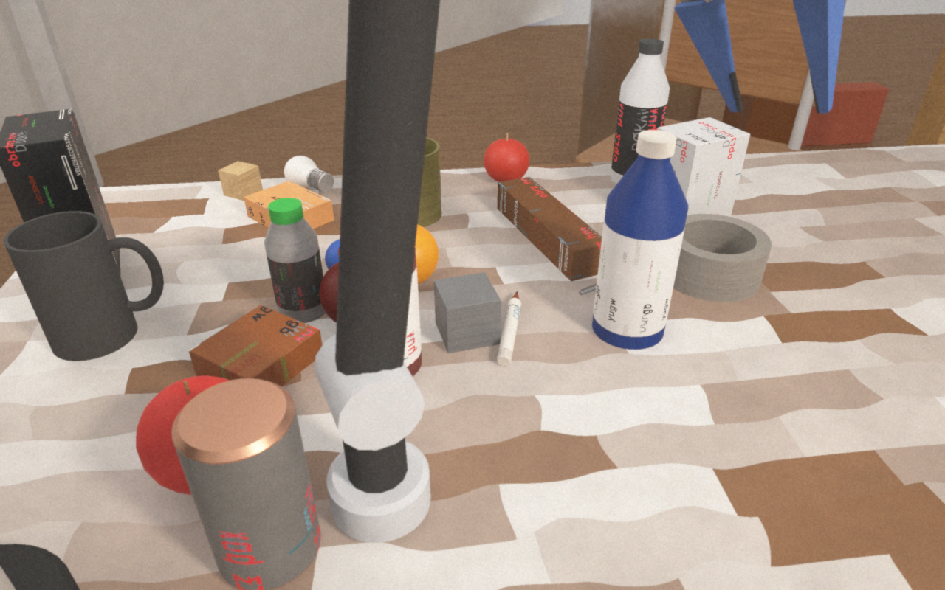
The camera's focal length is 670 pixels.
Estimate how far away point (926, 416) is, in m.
0.538
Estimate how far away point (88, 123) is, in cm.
280.5
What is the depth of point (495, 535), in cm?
44.5
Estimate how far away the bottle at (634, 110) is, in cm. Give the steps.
True span ≈ 6.1 cm
Endpoints: (618, 108), (665, 114)
Span in pixels = sqrt((665 - 618)^2 + (114 - 108)^2) = 47 px
Distance = focal length * true span / span in pixels = 670 * 6.1 / 47 = 87.0 cm
